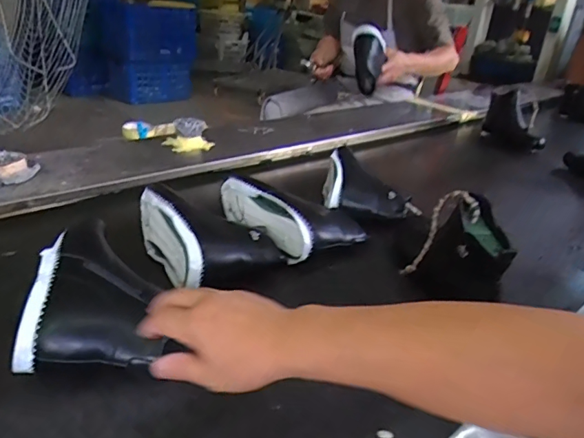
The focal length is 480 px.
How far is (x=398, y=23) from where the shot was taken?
167.7 centimetres

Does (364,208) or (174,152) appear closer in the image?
(364,208)

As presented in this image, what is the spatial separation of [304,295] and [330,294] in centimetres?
4.1

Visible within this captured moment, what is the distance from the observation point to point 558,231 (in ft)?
3.59

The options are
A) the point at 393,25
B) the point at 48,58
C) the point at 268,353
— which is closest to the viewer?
the point at 268,353

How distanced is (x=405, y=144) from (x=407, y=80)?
1.728ft

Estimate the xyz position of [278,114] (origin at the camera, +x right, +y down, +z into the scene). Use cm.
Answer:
(-4.8, -37.6, 174.4)

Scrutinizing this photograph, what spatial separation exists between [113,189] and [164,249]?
260 mm

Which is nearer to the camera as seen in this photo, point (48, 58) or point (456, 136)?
point (48, 58)

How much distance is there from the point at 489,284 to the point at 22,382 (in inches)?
20.96

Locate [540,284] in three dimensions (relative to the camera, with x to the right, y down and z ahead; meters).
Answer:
(0.391, 0.102, 0.759)

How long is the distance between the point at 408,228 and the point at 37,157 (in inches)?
28.31

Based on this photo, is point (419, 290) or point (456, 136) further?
point (456, 136)

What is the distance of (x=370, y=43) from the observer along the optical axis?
1.31 meters

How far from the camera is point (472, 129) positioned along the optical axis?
1.75 m

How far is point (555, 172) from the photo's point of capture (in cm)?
132.5

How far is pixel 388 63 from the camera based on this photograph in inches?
60.90

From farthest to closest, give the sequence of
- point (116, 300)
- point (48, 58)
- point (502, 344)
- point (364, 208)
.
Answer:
point (48, 58) > point (364, 208) > point (116, 300) > point (502, 344)

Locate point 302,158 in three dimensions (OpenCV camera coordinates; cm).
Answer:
(2.6, -15.0, 118.8)

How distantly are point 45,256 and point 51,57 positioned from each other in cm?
57.4

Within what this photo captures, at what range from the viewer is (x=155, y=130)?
1.32 m

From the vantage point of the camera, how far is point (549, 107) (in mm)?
2372

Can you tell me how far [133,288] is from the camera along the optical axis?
0.54 meters
